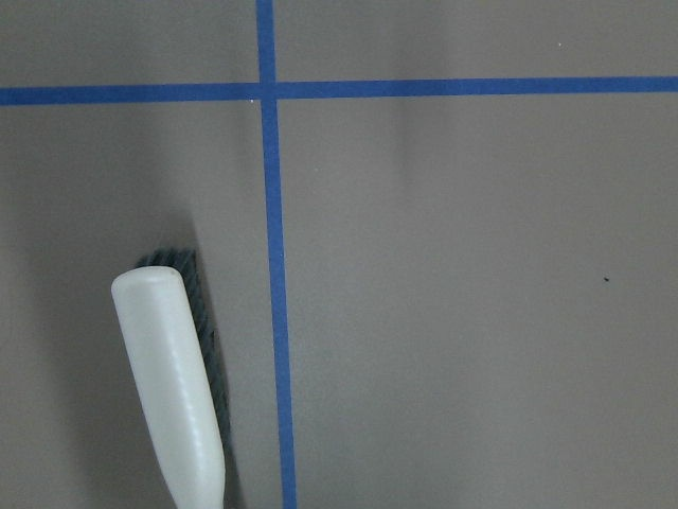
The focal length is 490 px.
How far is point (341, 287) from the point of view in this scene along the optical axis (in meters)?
0.333

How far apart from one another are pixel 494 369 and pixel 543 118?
179 millimetres

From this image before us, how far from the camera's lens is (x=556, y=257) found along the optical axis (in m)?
0.346

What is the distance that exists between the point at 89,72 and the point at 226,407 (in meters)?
0.231

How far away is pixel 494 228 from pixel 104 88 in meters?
0.264

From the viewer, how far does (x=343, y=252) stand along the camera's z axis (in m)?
0.328

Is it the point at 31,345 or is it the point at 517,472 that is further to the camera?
the point at 517,472

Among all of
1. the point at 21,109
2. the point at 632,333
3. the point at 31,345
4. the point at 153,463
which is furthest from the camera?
the point at 632,333

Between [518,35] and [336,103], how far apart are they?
0.125m

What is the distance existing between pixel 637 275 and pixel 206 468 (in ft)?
1.054

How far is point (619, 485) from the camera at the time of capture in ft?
1.274

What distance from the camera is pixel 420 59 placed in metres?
0.310

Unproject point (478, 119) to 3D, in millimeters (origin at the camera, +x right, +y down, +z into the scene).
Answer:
(91, -88, 322)

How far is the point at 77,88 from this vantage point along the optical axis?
292 mm

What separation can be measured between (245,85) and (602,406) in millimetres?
347

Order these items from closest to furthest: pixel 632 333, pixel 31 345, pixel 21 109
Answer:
pixel 21 109, pixel 31 345, pixel 632 333

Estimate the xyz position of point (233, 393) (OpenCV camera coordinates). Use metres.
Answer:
(-0.074, 0.097, 0.338)

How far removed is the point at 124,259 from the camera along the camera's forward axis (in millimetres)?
313

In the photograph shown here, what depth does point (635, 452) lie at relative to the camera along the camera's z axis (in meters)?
0.384

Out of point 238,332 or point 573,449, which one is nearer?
point 238,332

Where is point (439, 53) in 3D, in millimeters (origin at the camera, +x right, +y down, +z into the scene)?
(63, -126, 311)

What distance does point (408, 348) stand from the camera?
1.137 ft

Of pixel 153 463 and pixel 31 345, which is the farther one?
pixel 153 463
